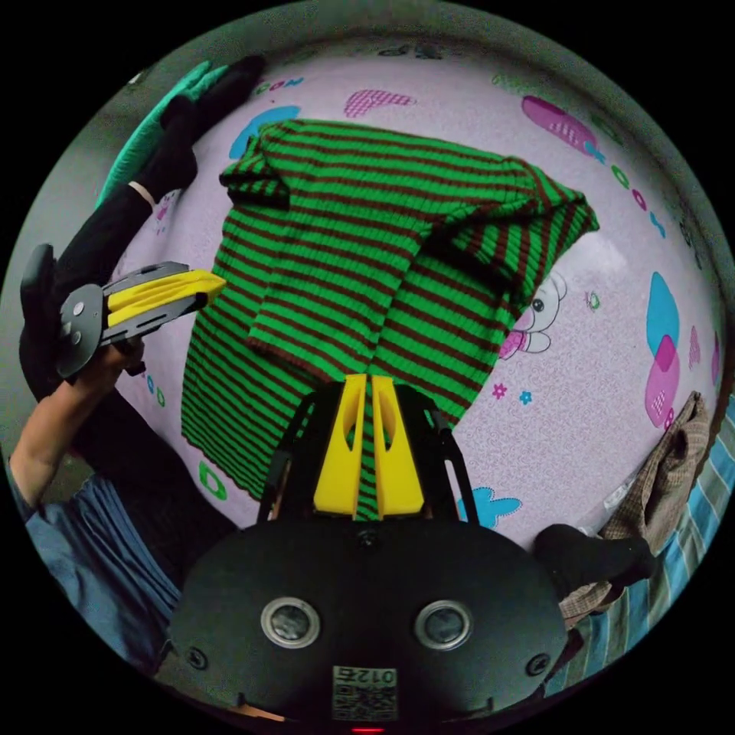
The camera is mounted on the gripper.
The camera depth at the point at [296, 253] is 0.164 m.
The camera depth at the point at [346, 232] is 0.150 m.
The camera depth at the point at [374, 237] is 0.146 m.
The camera depth at the point at [370, 233] is 0.146 m.
The camera depth at the point at [411, 444] is 0.079 m.
The camera depth at the point at [240, 437] is 0.238 m.
The point at [240, 437] and the point at [543, 292] sit about 0.358 m from each other.
